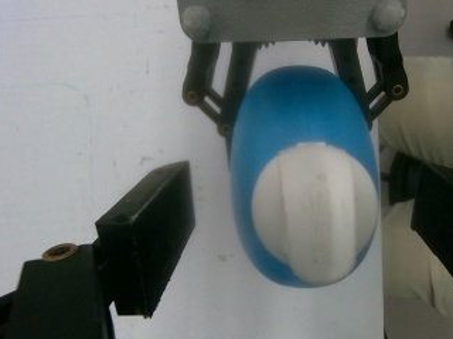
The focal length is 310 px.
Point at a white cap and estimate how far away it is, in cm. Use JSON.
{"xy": [314, 212], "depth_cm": 7.9}
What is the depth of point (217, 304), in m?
0.315
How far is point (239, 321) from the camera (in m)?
0.314
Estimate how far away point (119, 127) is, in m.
0.324
